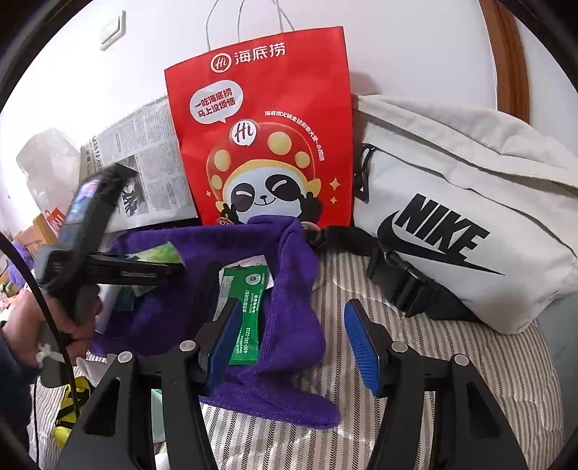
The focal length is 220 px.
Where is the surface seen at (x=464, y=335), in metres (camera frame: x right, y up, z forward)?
(0.169, -0.089, 0.159)

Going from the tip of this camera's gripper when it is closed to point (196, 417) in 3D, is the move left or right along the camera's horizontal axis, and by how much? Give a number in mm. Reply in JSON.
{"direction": "left", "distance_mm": 28}

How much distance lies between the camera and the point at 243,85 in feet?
0.67

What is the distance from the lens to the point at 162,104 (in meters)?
0.22

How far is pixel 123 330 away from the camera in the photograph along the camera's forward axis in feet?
0.65

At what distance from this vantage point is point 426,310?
187 millimetres

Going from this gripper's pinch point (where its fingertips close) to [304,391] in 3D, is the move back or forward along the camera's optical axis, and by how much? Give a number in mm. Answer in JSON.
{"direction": "forward", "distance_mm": 22}

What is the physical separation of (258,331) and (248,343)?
0.01 m

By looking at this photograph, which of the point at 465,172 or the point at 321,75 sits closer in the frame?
the point at 465,172

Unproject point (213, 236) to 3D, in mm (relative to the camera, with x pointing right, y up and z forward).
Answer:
(-114, 13, 302)

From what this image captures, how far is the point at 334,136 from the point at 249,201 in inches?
5.37

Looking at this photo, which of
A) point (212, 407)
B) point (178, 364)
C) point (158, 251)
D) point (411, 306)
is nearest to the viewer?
point (178, 364)

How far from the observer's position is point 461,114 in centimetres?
14.0

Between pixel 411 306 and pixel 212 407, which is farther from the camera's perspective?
pixel 411 306

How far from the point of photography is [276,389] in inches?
4.92

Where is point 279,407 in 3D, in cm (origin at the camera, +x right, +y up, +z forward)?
(-1.0, -11.1, 12.3)

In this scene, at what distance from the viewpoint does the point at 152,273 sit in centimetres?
18.4

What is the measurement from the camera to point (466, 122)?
0.14 metres

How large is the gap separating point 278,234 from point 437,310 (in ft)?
0.67

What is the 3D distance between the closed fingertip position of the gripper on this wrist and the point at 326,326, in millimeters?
88

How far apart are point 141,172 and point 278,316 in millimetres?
311

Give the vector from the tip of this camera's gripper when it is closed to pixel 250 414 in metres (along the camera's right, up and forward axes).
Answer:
(-0.035, -0.096, 0.006)

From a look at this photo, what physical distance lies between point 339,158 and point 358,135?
3.7 cm

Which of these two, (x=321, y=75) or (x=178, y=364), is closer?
(x=178, y=364)

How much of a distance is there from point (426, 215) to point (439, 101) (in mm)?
120

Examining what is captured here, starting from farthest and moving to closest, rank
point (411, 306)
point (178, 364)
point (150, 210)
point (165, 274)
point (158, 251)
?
point (150, 210), point (158, 251), point (165, 274), point (411, 306), point (178, 364)

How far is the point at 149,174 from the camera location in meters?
0.28
